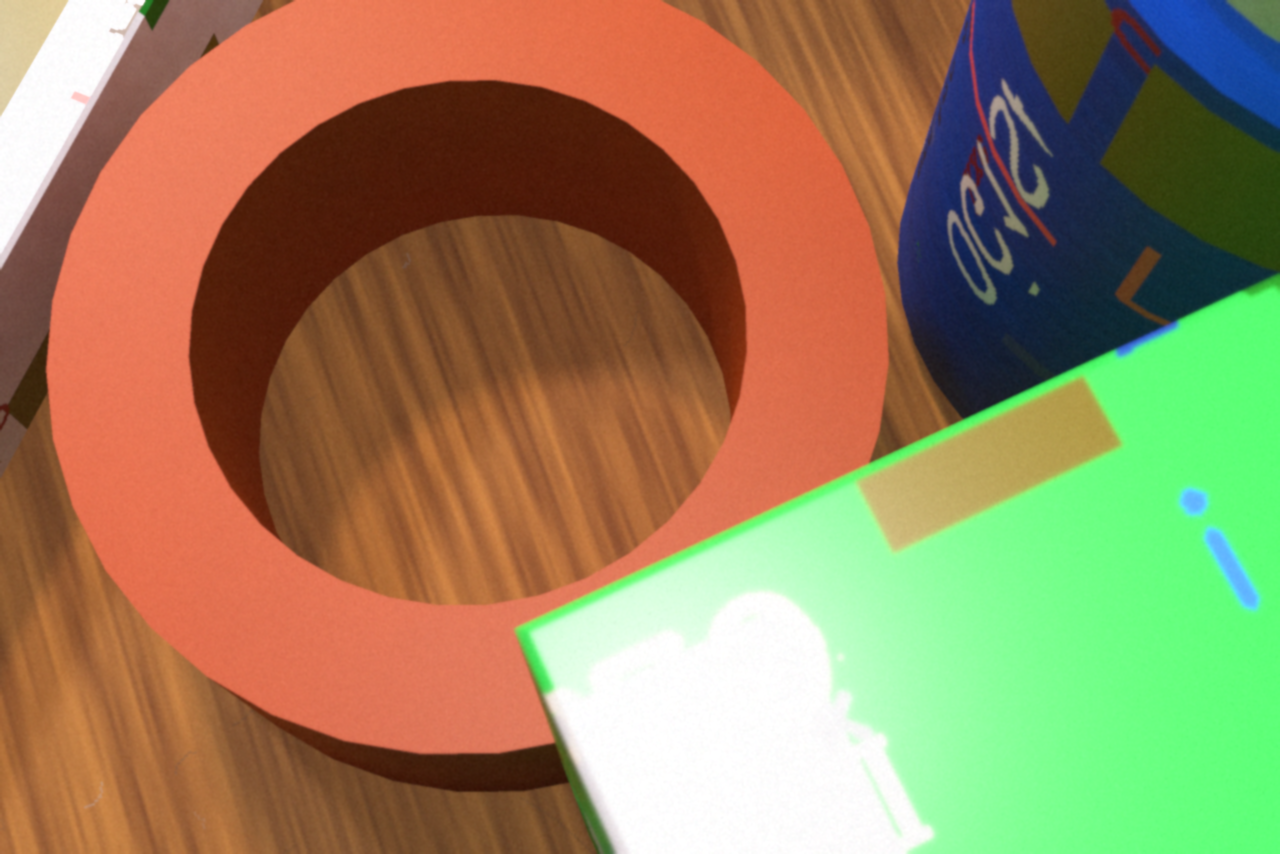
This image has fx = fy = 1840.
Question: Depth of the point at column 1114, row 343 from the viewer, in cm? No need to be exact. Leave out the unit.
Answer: 23

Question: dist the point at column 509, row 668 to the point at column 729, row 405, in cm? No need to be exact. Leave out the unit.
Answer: 8

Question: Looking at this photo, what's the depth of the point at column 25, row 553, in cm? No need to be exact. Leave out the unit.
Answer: 29

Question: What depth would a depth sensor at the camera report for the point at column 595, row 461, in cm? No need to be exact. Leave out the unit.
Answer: 30

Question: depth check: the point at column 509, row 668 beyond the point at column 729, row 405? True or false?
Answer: false

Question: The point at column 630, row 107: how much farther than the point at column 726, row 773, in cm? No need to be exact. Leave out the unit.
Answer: 14

